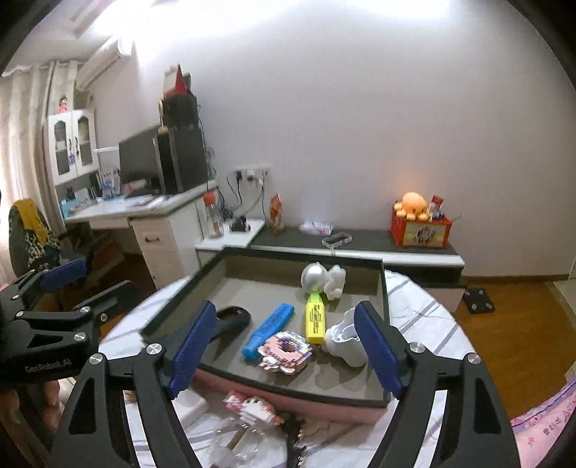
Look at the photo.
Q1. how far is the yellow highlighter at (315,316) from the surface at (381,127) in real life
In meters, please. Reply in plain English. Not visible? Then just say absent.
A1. The vector from the surface at (381,127) to the yellow highlighter at (315,316) has a length of 1.141 meters.

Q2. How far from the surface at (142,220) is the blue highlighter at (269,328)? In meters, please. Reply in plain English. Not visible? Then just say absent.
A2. The blue highlighter at (269,328) and the surface at (142,220) are 1.021 meters apart.

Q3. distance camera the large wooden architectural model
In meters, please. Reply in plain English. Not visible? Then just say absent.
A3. absent

